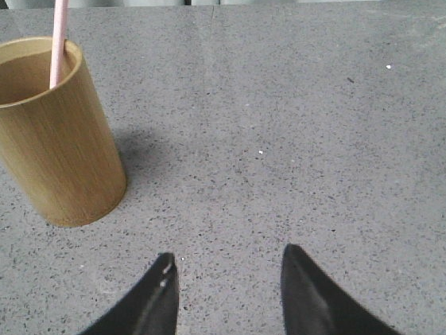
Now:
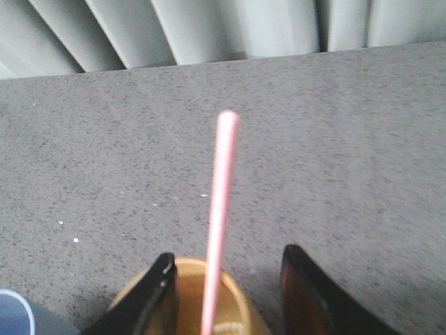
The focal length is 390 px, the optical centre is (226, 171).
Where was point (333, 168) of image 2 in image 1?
[185, 71]
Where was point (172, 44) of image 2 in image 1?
out of view
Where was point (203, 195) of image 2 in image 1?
hidden
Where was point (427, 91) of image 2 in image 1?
[258, 29]
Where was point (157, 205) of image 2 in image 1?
hidden
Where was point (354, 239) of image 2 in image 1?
[195, 111]
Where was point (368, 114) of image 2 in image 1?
[215, 41]
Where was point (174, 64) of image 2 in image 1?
hidden
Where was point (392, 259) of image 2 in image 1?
[221, 120]
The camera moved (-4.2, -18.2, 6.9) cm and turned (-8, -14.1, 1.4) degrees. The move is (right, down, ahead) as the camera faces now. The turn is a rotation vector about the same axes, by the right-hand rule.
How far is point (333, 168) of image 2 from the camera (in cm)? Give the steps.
Match in image 1: (185, 71)
Lens distortion: small
With the camera's turn undone = (185, 71) rotated by (8, 14.1, -1.4) degrees = (279, 10)
Parallax in y = 10 - 168 = -158 px
Pixels from centre = 10 - 171 = -161 px
Depth = (focal length · move down - pixels from centre · move ahead) / parallax = (390 · (-18.2) - (-161) · 6.9) / (-158) = (-7098 - (-1110.9)) / (-158) = -5987.1 / (-158) = 37.9 cm
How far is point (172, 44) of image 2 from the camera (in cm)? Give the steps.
Match in image 1: out of view, so can't triangulate
Depth ≈ 50.9 cm
